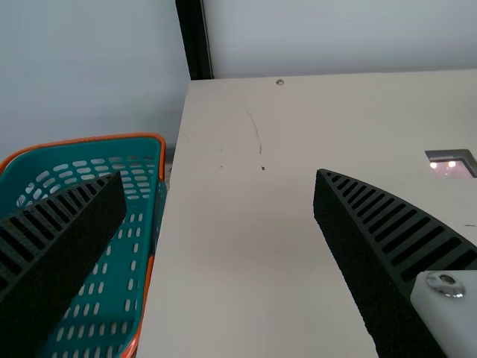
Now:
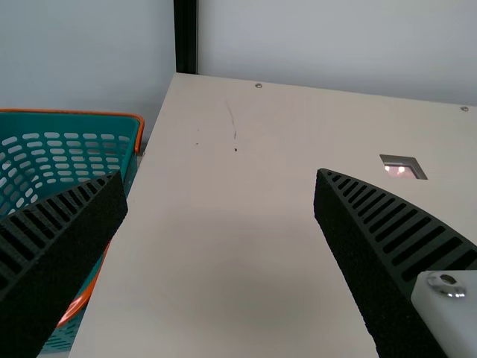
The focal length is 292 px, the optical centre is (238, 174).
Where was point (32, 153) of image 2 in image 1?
[65, 182]
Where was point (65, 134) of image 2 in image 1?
[91, 161]
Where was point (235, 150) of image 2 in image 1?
[262, 168]
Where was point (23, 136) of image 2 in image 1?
[54, 169]
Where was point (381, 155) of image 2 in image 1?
[426, 152]
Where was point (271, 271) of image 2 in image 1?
[314, 311]
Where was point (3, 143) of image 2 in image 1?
[37, 179]
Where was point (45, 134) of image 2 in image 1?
[74, 163]
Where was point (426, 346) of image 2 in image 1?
on the gripper
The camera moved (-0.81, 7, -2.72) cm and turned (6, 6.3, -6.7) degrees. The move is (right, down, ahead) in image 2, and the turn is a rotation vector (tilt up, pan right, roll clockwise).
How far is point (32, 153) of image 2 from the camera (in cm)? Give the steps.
In image 1: (65, 182)
Lens distortion: small
Corrected for the turn = (65, 182) rotated by (-6, -6.3, 6.7) degrees = (16, 191)
Disparity in y = 191 - 153 = 38 px
Pixels from centre = 191 - 174 = 17 px
Depth = (focal length × move down - pixels from centre × move ahead) / disparity = (292 × 7 - 17 × (-2.72)) / 38 = (2044 - (-46.24)) / 38 = 2090.24 / 38 = 55.0 cm
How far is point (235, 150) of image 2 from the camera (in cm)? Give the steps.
In image 1: (262, 168)
Lens distortion: small
Corrected for the turn = (262, 168) rotated by (-6, -6.3, 6.7) degrees = (229, 200)
Disparity in y = 200 - 150 = 50 px
Pixels from centre = 200 - 174 = 26 px
Depth = (focal length × move down - pixels from centre × move ahead) / disparity = (292 × 7 - 26 × (-2.72)) / 50 = (2044 - (-70.72)) / 50 = 2114.72 / 50 = 42.3 cm
